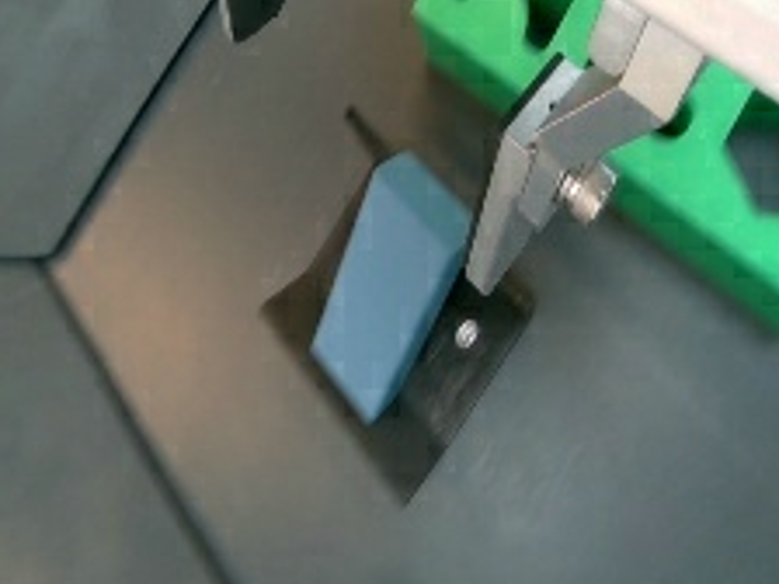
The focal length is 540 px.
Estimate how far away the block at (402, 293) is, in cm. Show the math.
Actual size ≈ 5.6 cm
Opposite edges: (338, 270), (439, 307)
Size in the image = sqrt((439 - 338)^2 + (307 - 270)^2) = 108 px
Depth = focal length * actual size / size in the image = 540 * 5.6 / 108 = 28.0 cm
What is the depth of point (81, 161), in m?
0.417
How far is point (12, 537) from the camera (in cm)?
32.9
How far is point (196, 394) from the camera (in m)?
0.376
